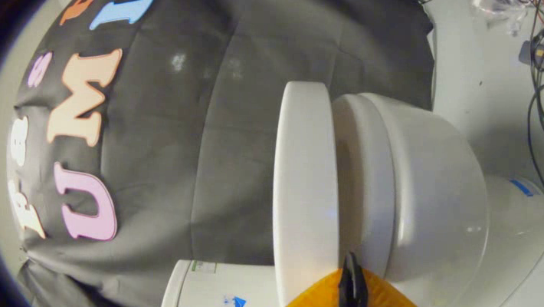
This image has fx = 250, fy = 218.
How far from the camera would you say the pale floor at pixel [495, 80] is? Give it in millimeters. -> 389
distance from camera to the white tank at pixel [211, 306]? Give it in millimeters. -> 407
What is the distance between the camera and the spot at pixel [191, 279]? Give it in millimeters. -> 480
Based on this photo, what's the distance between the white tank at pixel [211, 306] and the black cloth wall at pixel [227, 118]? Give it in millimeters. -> 560
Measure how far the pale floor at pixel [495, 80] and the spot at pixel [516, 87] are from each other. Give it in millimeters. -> 76
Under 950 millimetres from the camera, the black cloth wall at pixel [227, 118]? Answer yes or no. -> yes
